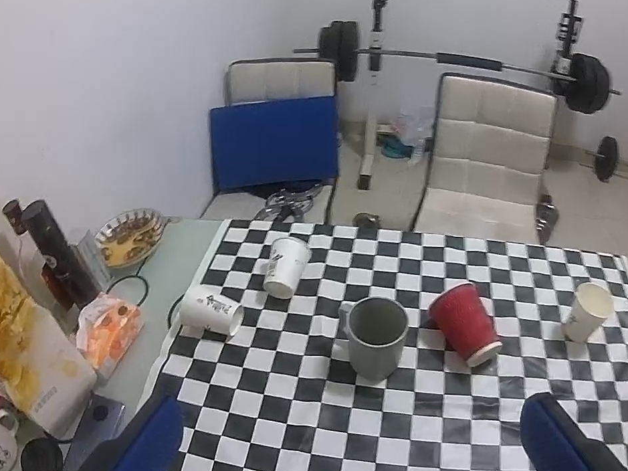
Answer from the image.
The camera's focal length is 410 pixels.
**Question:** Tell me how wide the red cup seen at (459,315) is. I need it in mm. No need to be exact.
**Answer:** Looks like 72 millimetres.

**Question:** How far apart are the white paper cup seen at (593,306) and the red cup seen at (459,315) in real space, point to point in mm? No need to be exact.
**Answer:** roughly 232 millimetres

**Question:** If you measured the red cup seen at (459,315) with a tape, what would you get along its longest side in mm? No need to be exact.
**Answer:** Somewhere around 122 millimetres.

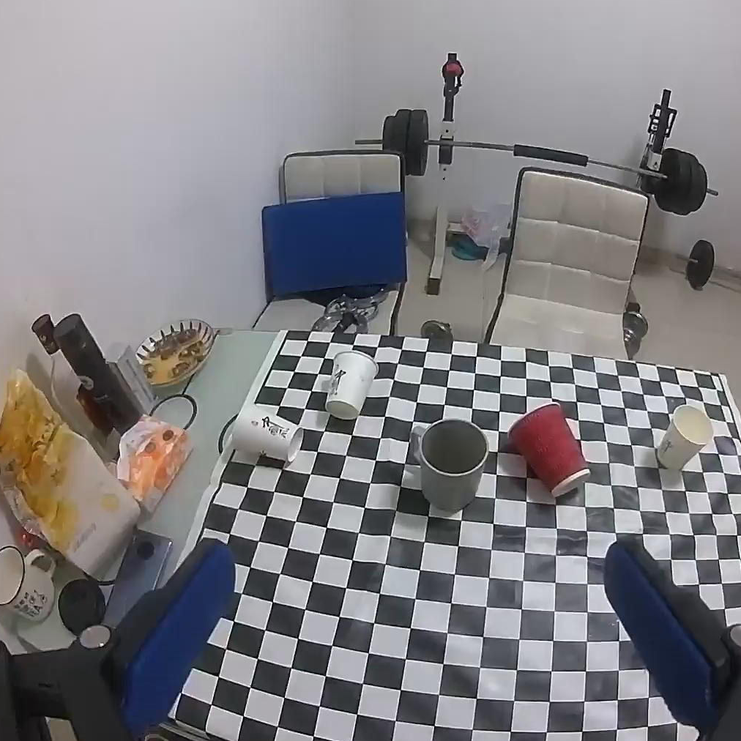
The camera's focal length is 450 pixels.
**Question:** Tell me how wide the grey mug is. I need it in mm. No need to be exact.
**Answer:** Looks like 90 millimetres.

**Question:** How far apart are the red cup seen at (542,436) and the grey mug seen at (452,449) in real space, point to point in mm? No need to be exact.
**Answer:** roughly 123 millimetres

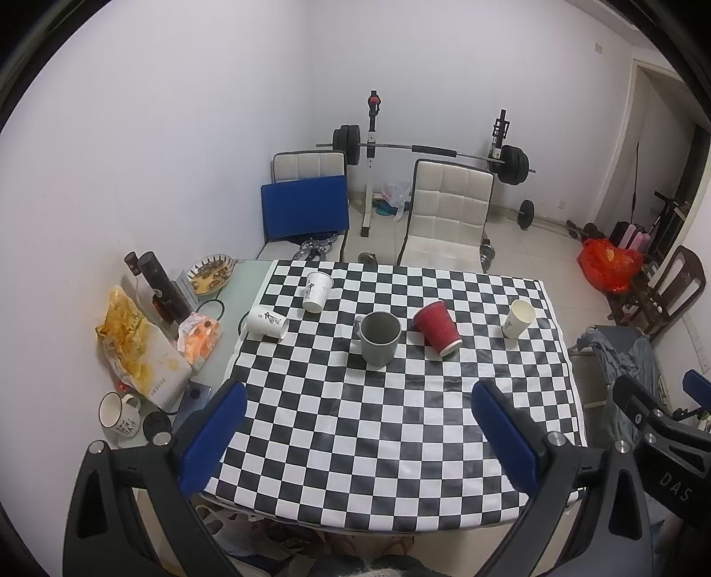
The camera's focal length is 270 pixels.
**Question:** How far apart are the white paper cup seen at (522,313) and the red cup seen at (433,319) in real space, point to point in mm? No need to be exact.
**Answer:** roughly 236 millimetres

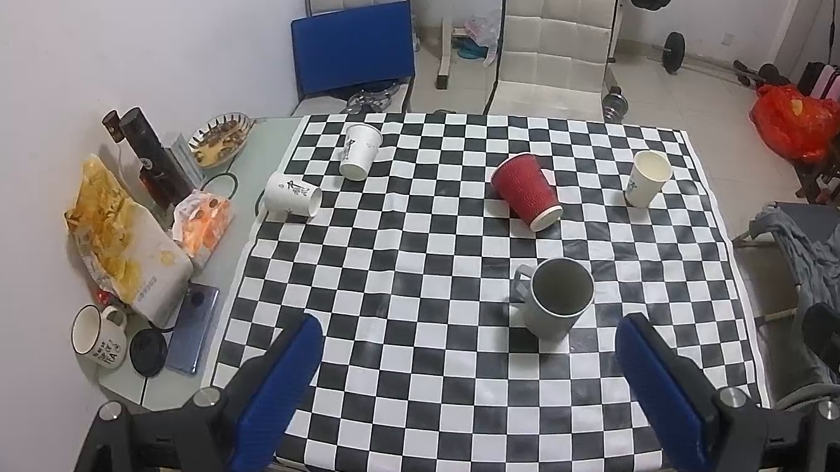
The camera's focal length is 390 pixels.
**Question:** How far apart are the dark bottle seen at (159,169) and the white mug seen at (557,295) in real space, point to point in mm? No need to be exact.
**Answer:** roughly 700 millimetres

